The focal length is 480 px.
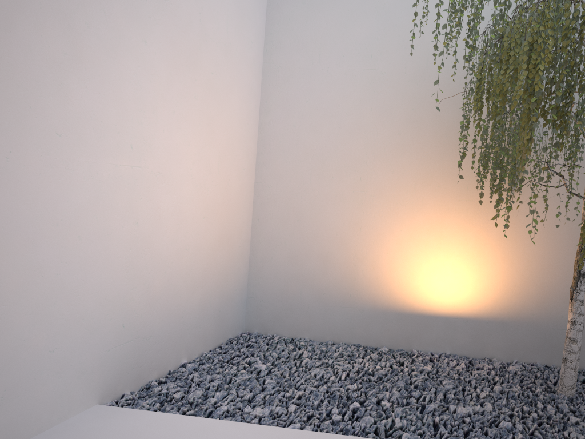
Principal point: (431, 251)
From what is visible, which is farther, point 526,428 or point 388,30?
point 388,30

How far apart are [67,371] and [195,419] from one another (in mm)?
570

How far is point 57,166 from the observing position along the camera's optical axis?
6.26 ft

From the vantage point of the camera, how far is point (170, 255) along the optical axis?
270 cm

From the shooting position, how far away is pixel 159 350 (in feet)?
8.82

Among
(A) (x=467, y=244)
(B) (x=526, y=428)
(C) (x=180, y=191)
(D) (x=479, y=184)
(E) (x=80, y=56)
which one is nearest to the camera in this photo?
(E) (x=80, y=56)

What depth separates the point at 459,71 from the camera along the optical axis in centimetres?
342

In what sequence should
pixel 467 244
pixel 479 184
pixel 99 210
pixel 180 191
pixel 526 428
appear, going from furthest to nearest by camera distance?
1. pixel 467 244
2. pixel 479 184
3. pixel 180 191
4. pixel 526 428
5. pixel 99 210

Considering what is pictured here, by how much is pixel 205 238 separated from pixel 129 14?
1.30m

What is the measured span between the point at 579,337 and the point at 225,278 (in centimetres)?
240

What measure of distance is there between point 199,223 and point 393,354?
5.22 ft

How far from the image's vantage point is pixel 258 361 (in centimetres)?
313

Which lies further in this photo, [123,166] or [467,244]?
[467,244]

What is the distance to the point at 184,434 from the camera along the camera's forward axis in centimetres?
205

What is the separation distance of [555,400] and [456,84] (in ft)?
7.35

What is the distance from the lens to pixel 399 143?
3.50 meters

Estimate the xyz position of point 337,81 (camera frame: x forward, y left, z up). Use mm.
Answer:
(3507, 684, 1244)

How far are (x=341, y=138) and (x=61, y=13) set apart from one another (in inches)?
73.2

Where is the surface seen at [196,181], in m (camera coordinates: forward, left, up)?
(2.87, 1.39, 0.42)

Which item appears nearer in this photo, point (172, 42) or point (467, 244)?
point (172, 42)

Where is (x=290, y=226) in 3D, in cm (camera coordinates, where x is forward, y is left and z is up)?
(363, 104, 20)

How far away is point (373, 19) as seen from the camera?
3.45 m

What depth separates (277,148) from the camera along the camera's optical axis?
3587 mm
